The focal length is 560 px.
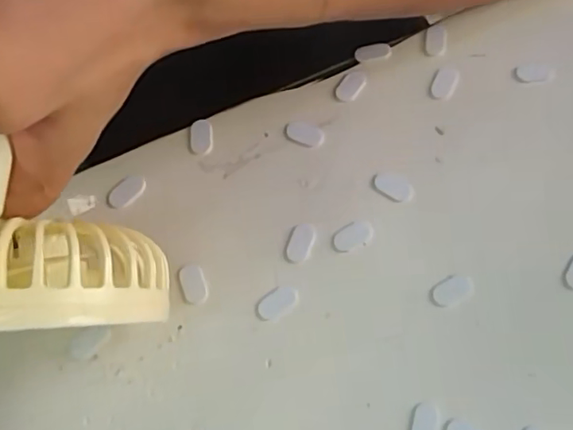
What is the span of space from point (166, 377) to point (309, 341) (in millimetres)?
61

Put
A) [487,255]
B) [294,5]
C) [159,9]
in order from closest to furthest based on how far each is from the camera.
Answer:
1. [159,9]
2. [294,5]
3. [487,255]

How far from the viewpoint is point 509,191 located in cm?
25.7

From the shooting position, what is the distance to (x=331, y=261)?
24.9cm

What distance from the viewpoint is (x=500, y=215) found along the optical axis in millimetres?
254

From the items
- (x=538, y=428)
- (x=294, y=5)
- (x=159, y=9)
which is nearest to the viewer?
(x=159, y=9)

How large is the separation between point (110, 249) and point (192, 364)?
65 millimetres

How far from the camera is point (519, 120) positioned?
269mm

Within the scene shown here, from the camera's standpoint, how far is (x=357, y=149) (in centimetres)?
26.6

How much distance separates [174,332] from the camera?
245mm

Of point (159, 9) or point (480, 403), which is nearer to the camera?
point (159, 9)

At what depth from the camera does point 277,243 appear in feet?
0.83

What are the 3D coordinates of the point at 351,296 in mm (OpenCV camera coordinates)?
(29, 36, 244)

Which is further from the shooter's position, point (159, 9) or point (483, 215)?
point (483, 215)

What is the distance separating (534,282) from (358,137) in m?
0.10

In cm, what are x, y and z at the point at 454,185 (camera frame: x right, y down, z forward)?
(7.9, -1.4, 26.0)

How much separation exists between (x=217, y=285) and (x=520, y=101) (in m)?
0.17

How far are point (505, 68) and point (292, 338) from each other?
169 mm

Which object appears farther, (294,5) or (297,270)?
(297,270)

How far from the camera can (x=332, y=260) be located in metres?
0.25

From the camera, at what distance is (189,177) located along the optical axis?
267 millimetres

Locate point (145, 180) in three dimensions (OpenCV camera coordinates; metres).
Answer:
(-0.065, -0.016, 0.268)

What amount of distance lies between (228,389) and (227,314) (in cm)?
3.1
